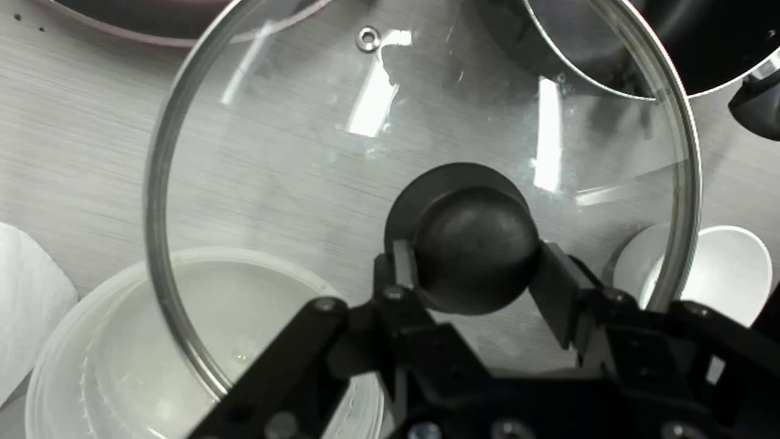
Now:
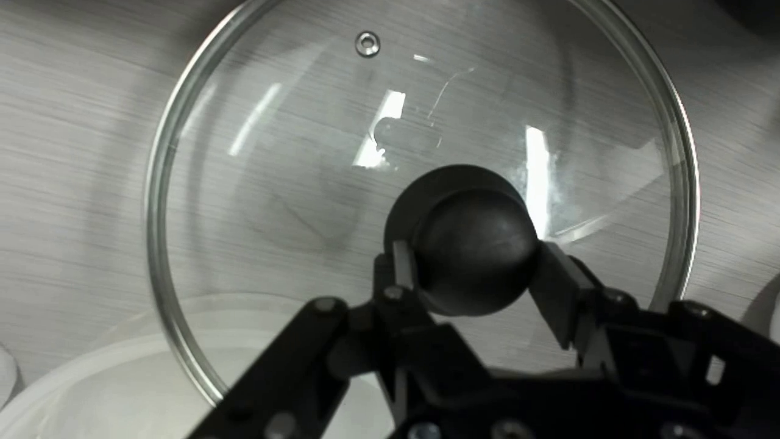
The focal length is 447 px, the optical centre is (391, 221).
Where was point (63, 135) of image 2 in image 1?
[139, 139]
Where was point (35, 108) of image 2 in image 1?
[126, 122]
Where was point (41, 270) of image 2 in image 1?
[111, 228]
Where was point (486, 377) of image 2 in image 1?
on the gripper
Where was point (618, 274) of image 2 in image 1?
hidden
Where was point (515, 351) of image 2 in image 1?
hidden
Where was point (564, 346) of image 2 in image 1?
on the gripper
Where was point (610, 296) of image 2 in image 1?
on the gripper
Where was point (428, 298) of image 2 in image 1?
on the gripper
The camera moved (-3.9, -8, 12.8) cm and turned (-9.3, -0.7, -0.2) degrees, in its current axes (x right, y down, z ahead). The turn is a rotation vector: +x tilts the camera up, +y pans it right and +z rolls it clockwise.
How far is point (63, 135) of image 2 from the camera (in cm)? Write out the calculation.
Same point in image 1: (139, 139)
Lens distortion: small
Without the rotation = (139, 139) rotated by (9.3, 0.7, 0.2) degrees = (136, 61)
Shift in y = 61 - 135 = -74 px
Pixels from centre = 61 - 221 = -160 px
Depth = (focal length · move down - pixels from centre · move ahead) / shift = (447 · (-8) - (-160) · 12.8) / (-74) = (-3576 - (-2048)) / (-74) = -1528 / (-74) = 20.6 cm
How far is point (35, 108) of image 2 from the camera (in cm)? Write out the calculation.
Same point in image 1: (126, 122)
Lens distortion: small
Without the rotation = (126, 122) rotated by (9.3, 0.7, 0.2) degrees = (120, 42)
Shift in x = 120 - 35 = 85 px
Pixels from centre = 120 - 391 = -271 px
Depth = (focal length · move right - pixels from centre · move ahead) / shift = (447 · (-3.9) - (-271) · 12.8) / 85 = (-1743.3 - (-3468.8)) / 85 = 1725.5 / 85 = 20.3 cm
